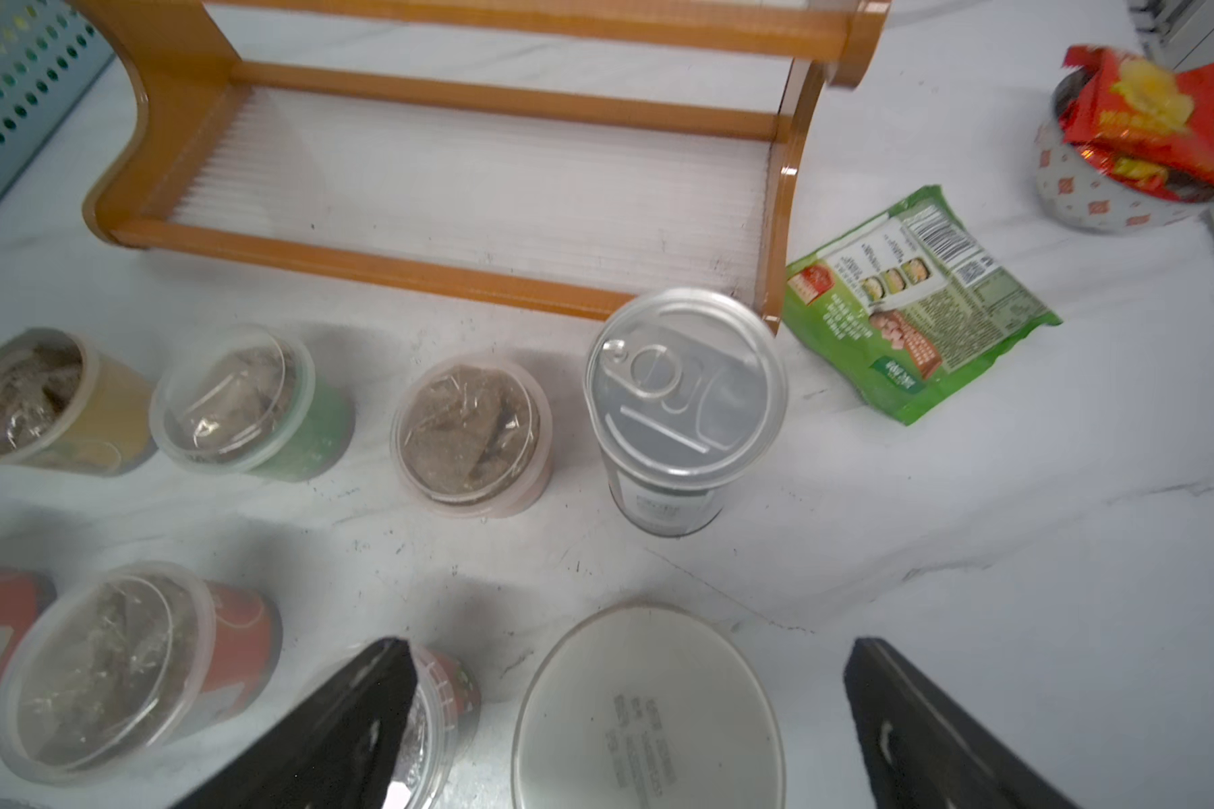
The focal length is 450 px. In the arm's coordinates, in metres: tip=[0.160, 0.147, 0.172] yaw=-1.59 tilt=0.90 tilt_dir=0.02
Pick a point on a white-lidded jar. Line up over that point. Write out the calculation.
White-lidded jar: at (649, 714)
Where the gripper would land: (642, 651)
Gap right in the image ≈ 0.002 m
Gap up in the image ≈ -0.015 m
Image right, in the arm's axes = (cos(yaw), sin(yaw)) = (cos(-1.59), sin(-1.59)) = (-0.019, -1.000)
Image up, in the arm's axes = (-sin(yaw), cos(yaw)) = (1.000, -0.019)
Move = gap right × image right + gap up × image up = 0.002 × (-0.019, -1.000) + (-0.015) × (1.000, -0.019) = (-0.015, -0.002) m
Target = tip + move = (0.160, 0.147) + (-0.015, -0.002) = (0.145, 0.145) m
Distance to move = √((-0.015)² + (-0.002)²) = 0.015 m
Lined up already (within 0.02 m)? 0.015 < 0.02, so yes
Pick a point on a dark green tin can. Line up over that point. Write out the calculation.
Dark green tin can: at (684, 392)
Where the gripper would land: (642, 651)
Gap right in the image ≈ 0.015 m
Gap up in the image ≈ 0.079 m
Image right, in the arm's axes = (cos(yaw), sin(yaw)) = (cos(-1.59), sin(-1.59)) = (-0.019, -1.000)
Image up, in the arm's axes = (-sin(yaw), cos(yaw)) = (1.000, -0.019)
Move = gap right × image right + gap up × image up = 0.015 × (-0.019, -1.000) + 0.079 × (1.000, -0.019) = (0.079, -0.017) m
Target = tip + move = (0.160, 0.147) + (0.079, -0.017) = (0.239, 0.130) m
Distance to move = √(0.079² + (-0.017)²) = 0.081 m
Lined up already (within 0.02 m)? 0.081 ≥ 0.02, so no
